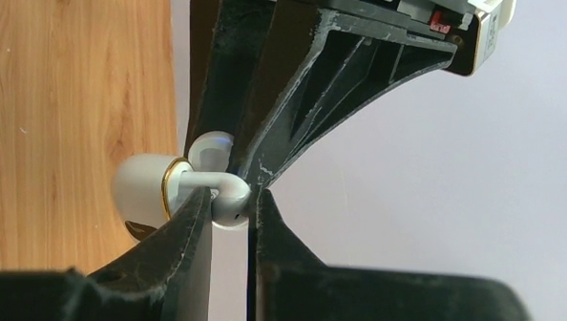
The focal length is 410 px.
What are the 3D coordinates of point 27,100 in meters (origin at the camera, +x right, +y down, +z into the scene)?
(-0.212, -0.049, 0.315)

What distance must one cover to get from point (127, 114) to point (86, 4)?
0.128 metres

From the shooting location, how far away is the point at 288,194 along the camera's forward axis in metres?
0.570

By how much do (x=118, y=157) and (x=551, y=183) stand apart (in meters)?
0.504

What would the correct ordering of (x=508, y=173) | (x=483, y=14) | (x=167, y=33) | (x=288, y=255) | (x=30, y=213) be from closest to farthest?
(x=288, y=255), (x=483, y=14), (x=30, y=213), (x=508, y=173), (x=167, y=33)

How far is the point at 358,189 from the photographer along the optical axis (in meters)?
0.553

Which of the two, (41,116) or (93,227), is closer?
(41,116)

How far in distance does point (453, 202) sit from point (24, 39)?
0.500m

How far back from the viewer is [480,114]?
0.530 m

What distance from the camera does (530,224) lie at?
1.694 feet

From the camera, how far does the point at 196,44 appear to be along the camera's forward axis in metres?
0.160

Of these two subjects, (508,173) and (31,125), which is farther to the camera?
(508,173)

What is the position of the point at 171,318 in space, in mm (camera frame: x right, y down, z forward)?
(-20, 28, 71)

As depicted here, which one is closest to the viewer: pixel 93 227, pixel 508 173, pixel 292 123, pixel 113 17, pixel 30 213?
pixel 292 123

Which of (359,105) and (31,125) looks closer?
(359,105)

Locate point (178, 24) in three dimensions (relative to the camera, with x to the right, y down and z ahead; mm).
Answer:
(-163, -209, 611)

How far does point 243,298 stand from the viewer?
1.891 feet

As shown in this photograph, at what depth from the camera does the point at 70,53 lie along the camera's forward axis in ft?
1.226

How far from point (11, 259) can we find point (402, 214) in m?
0.436

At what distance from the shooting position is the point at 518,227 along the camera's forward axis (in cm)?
51.8

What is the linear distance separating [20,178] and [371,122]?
16.25 inches

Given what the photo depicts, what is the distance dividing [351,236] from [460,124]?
196 millimetres

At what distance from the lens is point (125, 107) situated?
465 millimetres
